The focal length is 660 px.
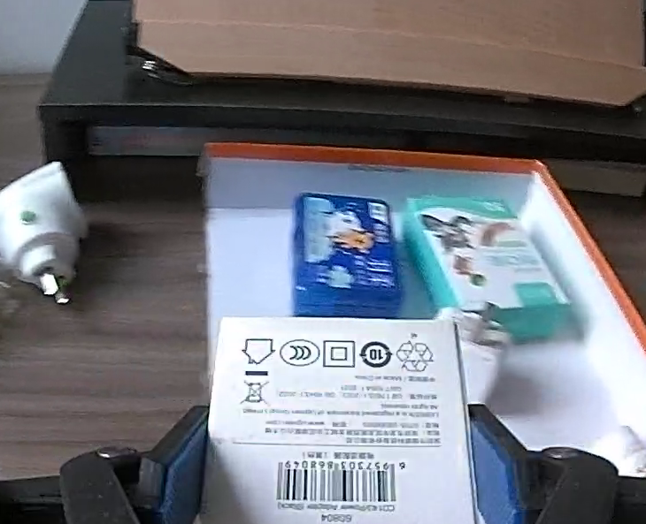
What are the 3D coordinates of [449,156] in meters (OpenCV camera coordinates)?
(0.084, -0.070, 0.430)

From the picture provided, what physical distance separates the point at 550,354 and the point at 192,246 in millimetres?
225

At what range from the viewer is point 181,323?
1.166ft

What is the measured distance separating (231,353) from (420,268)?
0.849 ft

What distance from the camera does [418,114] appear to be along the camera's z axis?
1.357 ft

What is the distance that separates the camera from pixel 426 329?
0.504 feet

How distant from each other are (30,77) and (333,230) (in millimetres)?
354

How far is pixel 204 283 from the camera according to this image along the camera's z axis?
0.380m

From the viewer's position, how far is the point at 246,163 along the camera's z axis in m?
0.411

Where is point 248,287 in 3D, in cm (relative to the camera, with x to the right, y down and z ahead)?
(-4.3, 1.5, 38.0)

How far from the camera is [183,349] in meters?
0.341

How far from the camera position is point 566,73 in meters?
0.444

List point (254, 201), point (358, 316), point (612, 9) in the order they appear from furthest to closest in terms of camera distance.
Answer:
point (612, 9) → point (254, 201) → point (358, 316)

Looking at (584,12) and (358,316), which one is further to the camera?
(584,12)

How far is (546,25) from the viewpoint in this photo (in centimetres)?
45.2

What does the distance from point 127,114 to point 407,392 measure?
298 mm

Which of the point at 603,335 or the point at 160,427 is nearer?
the point at 160,427
